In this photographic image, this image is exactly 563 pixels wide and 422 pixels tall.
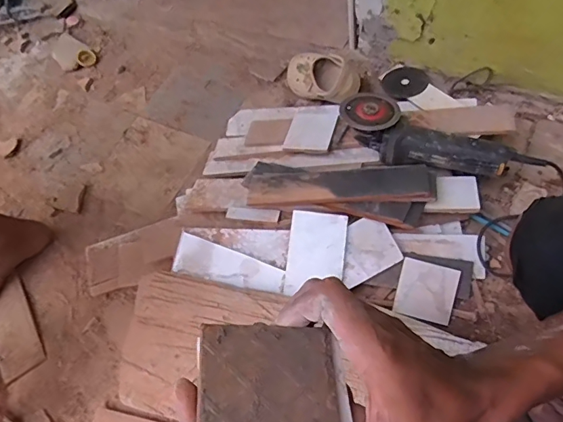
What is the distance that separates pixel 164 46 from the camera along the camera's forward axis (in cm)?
113.8

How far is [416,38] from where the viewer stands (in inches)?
34.44

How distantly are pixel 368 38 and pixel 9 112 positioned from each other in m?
0.824

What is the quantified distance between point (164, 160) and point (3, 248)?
1.057 ft

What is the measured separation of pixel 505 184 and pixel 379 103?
0.281 meters

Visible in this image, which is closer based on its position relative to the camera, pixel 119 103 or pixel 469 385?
pixel 469 385

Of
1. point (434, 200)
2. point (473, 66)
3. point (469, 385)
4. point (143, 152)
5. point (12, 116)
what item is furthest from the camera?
point (12, 116)

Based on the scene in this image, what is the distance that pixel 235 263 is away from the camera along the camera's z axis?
29.40 inches

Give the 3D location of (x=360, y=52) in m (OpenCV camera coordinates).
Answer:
(0.169, -0.334, 0.972)

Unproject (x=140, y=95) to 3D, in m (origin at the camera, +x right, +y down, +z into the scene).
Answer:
(-0.309, -0.256, 1.080)

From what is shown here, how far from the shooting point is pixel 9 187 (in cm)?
103.1

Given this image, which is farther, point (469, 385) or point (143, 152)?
point (143, 152)

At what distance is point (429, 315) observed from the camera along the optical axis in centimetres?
70.0

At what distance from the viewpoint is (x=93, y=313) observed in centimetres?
84.4

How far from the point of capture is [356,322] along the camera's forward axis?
255 mm

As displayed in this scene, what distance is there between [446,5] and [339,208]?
1.332 ft

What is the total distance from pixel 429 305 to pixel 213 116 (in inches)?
23.46

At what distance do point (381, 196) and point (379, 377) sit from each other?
500mm

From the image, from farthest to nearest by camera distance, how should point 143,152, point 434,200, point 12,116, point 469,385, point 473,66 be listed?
1. point 12,116
2. point 143,152
3. point 473,66
4. point 434,200
5. point 469,385

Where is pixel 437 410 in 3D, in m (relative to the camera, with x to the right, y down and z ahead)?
(0.087, 0.112, 0.244)

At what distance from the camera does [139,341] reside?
69.3 cm

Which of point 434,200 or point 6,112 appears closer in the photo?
point 434,200

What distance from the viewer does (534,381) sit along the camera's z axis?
0.259m
